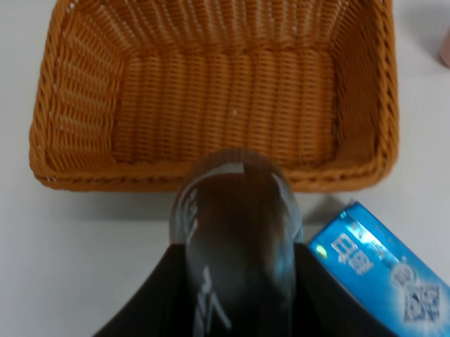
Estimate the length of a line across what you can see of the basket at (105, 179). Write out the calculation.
Physical size ≈ 29.0 cm
Edge pixels: (36, 96), (397, 96)
Apparent size = 397 − 36 = 361 px
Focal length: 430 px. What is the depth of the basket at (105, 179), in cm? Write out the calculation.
Depth = focal length × physical size ÷ apparent size = 430 × 29.0 ÷ 361 = 34.5 cm
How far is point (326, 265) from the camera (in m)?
0.329
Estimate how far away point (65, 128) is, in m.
0.382
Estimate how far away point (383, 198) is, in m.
0.375
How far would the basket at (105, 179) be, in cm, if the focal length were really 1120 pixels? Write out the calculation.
Depth = focal length × physical size ÷ apparent size = 1120 × 29.0 ÷ 361 = 90.0 cm
